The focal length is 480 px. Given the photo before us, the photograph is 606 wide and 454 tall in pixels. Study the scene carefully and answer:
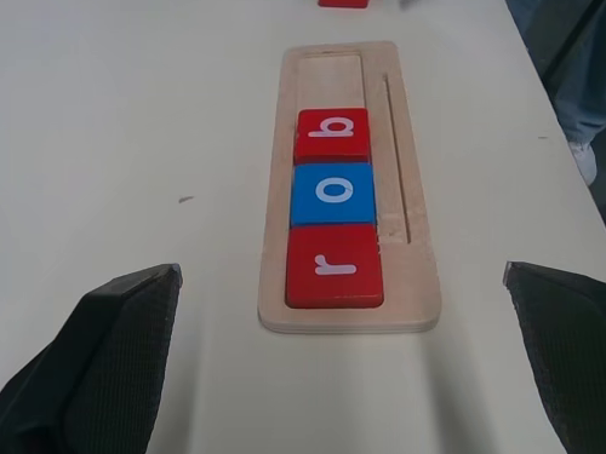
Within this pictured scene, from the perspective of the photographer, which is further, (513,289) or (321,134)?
(321,134)

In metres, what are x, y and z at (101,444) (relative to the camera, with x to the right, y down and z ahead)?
(-0.028, 0.030, 0.066)

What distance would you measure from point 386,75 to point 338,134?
6.0 cm

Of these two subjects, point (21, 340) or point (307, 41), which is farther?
point (307, 41)

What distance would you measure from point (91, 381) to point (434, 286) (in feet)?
0.41

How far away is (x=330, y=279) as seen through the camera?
0.546ft

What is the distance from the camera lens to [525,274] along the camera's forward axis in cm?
9.7

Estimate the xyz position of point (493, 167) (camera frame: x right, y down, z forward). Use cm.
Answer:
(8.1, -2.5, 20.3)

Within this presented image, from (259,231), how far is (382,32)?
158 millimetres

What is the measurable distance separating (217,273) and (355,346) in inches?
2.32

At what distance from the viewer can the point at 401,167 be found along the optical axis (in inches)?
7.94

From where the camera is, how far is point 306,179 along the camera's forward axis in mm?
196

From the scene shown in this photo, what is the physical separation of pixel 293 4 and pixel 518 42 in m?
0.14

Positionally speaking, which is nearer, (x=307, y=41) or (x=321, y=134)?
(x=321, y=134)

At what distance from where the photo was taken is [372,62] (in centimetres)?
25.6

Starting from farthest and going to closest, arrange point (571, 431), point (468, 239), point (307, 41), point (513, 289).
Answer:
1. point (307, 41)
2. point (468, 239)
3. point (513, 289)
4. point (571, 431)

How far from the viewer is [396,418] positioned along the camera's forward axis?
0.14 meters

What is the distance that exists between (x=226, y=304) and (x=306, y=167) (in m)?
0.07

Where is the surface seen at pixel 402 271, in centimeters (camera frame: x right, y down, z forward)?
(3.5, 1.6, 16.8)

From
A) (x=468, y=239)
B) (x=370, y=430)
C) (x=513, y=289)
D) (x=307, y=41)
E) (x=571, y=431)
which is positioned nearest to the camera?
(x=571, y=431)

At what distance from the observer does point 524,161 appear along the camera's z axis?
205 millimetres

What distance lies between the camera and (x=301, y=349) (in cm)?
15.9

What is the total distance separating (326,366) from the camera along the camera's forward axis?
155 millimetres
